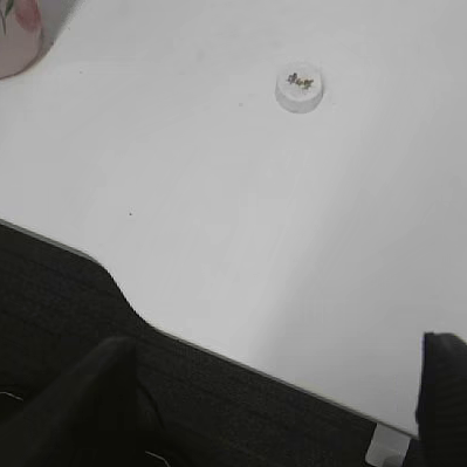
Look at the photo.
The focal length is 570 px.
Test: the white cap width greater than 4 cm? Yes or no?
No.
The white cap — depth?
34.9 cm.
